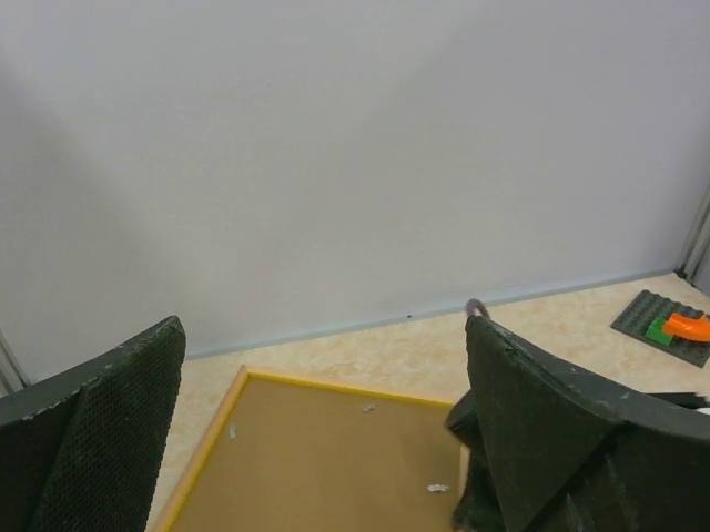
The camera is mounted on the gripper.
Seen from the camera, the point at (11, 263) lies at a depth of 61.8 centimeters.
The point at (518, 387) is at a depth of 11.0 centimeters.
Measured from the camera, the point at (541, 428) is 9.8 centimeters away.
The point at (428, 175) appears at a camera distance of 71.2 centimeters.
Relative to the camera, the point at (514, 400) sits at a depth of 11.3 centimeters.
